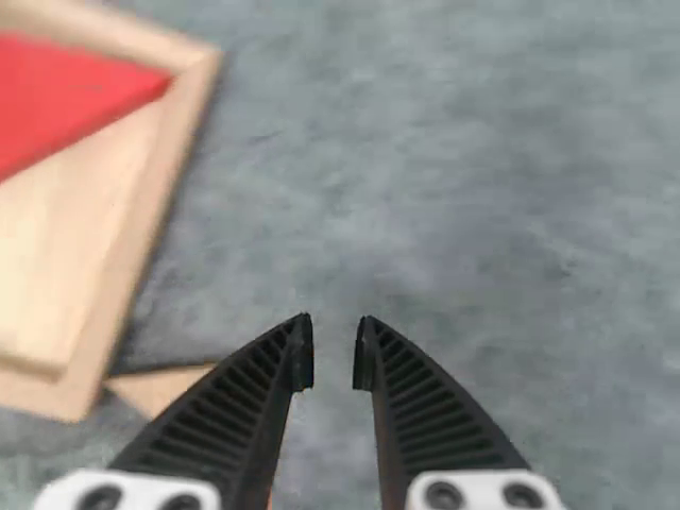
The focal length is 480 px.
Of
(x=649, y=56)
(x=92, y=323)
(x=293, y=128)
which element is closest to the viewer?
(x=92, y=323)

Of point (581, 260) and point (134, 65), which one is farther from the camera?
point (581, 260)

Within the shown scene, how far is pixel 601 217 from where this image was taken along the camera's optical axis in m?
0.187

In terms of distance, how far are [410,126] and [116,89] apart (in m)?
0.100

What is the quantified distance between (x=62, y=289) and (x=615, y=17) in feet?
0.753

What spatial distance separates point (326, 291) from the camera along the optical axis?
169mm

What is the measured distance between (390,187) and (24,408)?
5.38 inches

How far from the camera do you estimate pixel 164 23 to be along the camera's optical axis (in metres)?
0.166

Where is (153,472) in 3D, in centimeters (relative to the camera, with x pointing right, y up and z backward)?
(-3.1, -3.5, -7.7)

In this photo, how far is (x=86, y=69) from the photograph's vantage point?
0.498 feet

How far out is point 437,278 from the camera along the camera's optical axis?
0.175m

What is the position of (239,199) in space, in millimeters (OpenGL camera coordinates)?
(-38, 20, -166)

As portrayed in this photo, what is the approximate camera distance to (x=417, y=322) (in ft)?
0.566

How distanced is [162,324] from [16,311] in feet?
0.145

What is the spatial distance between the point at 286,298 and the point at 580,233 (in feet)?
0.377

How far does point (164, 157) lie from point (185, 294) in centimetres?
4.5

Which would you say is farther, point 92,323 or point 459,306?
point 459,306

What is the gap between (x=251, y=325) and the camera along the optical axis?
0.164 metres

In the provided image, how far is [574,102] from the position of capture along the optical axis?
18.8 cm

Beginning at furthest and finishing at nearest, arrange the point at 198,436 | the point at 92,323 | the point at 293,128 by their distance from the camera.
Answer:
the point at 293,128
the point at 92,323
the point at 198,436

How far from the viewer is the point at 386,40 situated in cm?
17.8

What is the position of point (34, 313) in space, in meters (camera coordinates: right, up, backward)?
(-0.100, -0.019, -0.153)

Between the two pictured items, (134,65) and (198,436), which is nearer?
(198,436)
